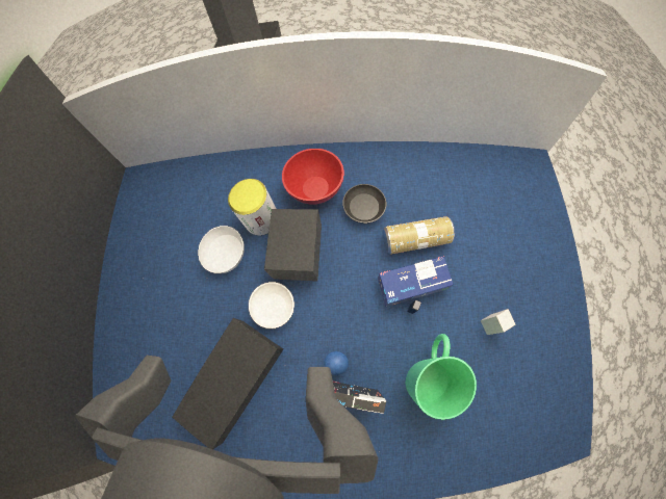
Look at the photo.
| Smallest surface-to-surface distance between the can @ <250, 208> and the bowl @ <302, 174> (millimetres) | 34 |
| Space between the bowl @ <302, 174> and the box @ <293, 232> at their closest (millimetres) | 23 |
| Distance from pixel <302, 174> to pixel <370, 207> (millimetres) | 163 |
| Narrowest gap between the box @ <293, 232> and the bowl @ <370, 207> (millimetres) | 51 |
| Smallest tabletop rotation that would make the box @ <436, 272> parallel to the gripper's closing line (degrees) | 13 |
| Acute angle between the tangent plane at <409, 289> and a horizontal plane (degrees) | 0 |
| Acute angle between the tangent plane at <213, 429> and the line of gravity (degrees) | 90 |
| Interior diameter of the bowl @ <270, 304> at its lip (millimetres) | 82 |
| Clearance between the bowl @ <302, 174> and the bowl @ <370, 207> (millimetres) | 18 |
